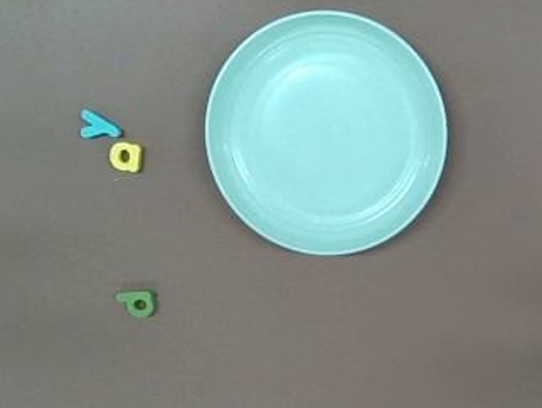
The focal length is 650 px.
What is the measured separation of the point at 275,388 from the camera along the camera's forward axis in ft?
2.00

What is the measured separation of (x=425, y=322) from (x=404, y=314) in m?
0.02

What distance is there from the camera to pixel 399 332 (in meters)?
0.58

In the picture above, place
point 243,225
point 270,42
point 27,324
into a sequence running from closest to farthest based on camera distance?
point 270,42, point 243,225, point 27,324

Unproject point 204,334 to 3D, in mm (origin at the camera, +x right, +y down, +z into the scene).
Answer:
(-60, 121, 613)

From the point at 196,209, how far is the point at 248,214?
57 millimetres

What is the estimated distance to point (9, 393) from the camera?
2.163ft

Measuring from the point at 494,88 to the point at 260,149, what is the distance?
205 millimetres

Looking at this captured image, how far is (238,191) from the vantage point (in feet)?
1.84

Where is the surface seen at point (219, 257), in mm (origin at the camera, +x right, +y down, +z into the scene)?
(-44, 48, 599)

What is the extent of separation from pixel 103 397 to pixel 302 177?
0.29 metres

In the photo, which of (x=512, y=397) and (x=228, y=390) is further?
(x=228, y=390)

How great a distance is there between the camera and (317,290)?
58.7 cm

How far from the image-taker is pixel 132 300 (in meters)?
0.61

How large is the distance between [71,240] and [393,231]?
0.29m

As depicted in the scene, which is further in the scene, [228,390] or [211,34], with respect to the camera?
[228,390]

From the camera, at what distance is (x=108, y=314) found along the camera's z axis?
24.69 inches

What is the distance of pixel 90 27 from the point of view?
0.59m

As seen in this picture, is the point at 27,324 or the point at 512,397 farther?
the point at 27,324

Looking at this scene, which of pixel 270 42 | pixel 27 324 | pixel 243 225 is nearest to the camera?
pixel 270 42

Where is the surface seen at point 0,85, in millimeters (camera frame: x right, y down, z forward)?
(-228, -101, 609)

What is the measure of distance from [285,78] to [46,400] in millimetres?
382

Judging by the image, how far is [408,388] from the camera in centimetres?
58.6
